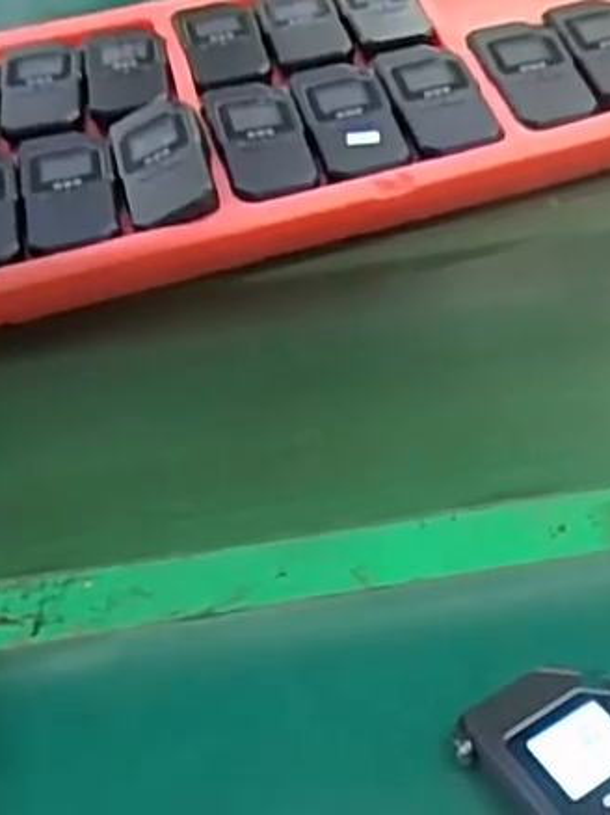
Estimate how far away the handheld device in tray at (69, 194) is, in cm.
65.3
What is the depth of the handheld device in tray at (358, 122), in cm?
68.0
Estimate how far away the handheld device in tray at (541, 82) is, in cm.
69.7
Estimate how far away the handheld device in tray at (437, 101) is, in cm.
68.9
